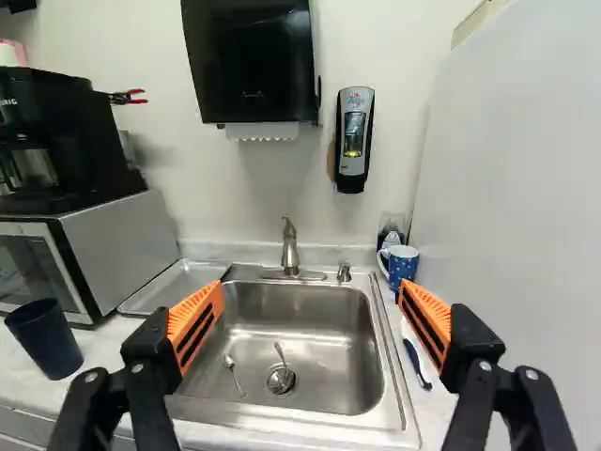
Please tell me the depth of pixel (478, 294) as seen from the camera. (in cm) Roughly 39.4cm.
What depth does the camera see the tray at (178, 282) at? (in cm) Roughly 82.7cm from the viewpoint.
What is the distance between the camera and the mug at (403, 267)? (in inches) 27.5in, roughly.
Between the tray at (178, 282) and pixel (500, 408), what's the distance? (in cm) Roughly 92.7cm in a straight line.
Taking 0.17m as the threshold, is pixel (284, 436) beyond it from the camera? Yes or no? Yes.
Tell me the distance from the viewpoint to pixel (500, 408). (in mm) Pixel (500, 408) sits about 103mm away.
